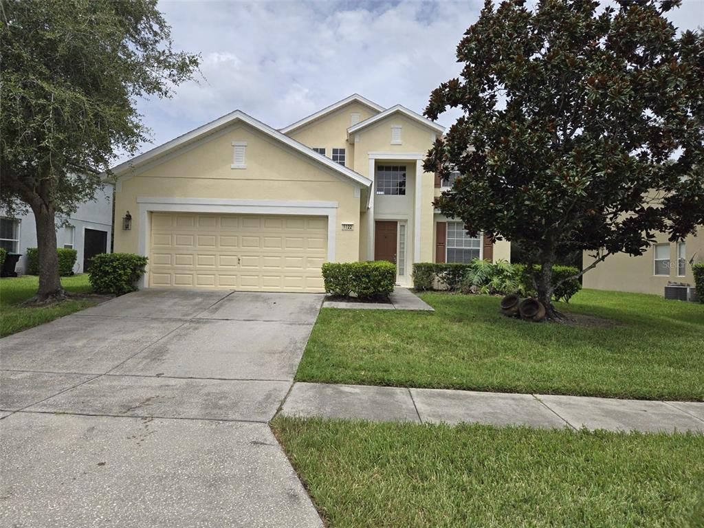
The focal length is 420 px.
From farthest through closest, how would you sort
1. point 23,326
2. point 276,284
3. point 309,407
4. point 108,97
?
point 276,284, point 108,97, point 23,326, point 309,407

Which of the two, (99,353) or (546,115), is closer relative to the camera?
(99,353)

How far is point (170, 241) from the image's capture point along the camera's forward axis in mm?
12023

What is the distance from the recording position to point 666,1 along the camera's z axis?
26.2 feet

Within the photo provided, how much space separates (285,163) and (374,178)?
188 inches

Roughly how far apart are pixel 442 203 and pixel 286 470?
6.78 metres

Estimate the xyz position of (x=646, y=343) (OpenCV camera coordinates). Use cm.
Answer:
(518, 140, 742)

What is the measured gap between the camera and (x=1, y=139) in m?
7.28

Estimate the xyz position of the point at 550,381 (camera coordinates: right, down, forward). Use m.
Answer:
(2.49, 1.47, 5.30)

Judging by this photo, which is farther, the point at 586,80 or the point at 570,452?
the point at 586,80

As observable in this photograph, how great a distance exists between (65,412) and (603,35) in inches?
408

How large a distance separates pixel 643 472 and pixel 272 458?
273cm

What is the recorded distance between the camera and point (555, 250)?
970 centimetres

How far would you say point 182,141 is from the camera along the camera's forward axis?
464 inches

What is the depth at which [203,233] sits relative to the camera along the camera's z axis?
1205cm

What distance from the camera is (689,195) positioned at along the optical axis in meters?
7.33

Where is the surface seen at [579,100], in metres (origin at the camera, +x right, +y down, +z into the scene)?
(4.37, -3.14, 8.11)

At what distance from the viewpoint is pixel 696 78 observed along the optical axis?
7.25 meters

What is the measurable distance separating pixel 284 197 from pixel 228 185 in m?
1.65

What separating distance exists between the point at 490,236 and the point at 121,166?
10.0m

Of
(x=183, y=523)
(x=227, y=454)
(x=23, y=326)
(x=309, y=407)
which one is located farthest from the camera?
(x=23, y=326)

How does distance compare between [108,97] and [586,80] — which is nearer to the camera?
[586,80]

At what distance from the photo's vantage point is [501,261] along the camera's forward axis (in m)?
14.4
